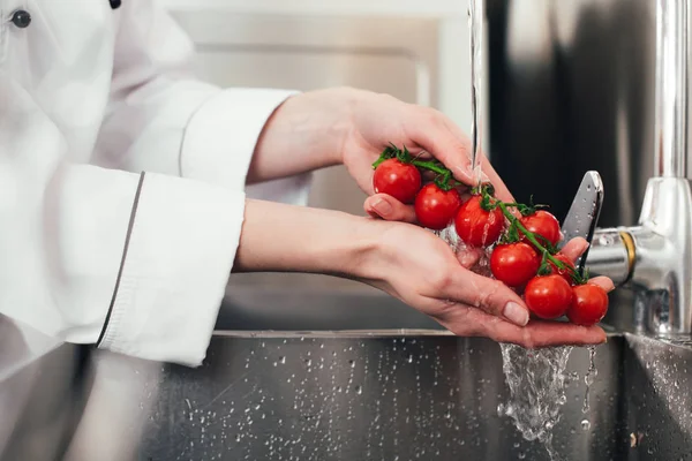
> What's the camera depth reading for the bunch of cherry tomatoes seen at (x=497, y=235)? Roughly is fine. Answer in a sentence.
That's 81 centimeters.
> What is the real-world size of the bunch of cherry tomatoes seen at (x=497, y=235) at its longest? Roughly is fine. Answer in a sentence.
It measures roughly 18 centimeters.
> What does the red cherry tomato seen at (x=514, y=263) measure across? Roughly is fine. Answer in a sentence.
My estimate is 3 centimeters.
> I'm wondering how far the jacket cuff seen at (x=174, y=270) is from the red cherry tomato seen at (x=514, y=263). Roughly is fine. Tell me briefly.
Approximately 22 centimeters.
